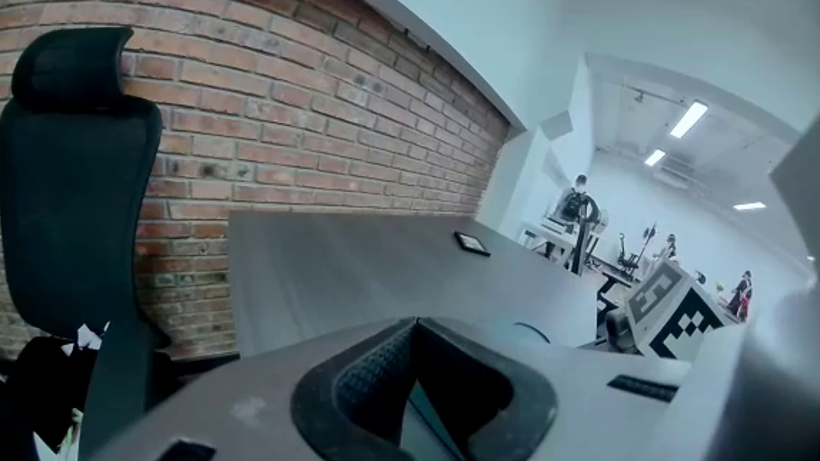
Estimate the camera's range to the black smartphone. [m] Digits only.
0.806
